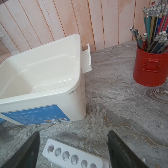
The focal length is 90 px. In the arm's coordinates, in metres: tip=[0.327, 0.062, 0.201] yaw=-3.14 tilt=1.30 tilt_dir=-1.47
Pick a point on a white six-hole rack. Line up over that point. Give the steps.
White six-hole rack: pixel (73, 158)
Where the gripper would land: (96, 161)
Error right in the picture ~ -0.049 m
Error up in the picture ~ 0.009 m
Picture right, in the arm's axes = (cos(yaw), sin(yaw)) = (cos(-3.14), sin(-3.14)) = (-1.000, -0.002)
Picture up, in the arm's axes = (-sin(yaw), cos(yaw)) = (0.002, -1.000)
Move = error right * picture right + error up * picture up = -0.049 * (-1.000, -0.002) + 0.009 * (0.002, -1.000) = (0.049, -0.009) m
Target = tip + move = (0.327, 0.062) + (0.049, -0.009) = (0.376, 0.053) m
Distance to move = sqrt(0.049**2 + (-0.009)**2) = 0.050 m
Lined up already (within 0.02 m)? 0.050 >= 0.02, so no
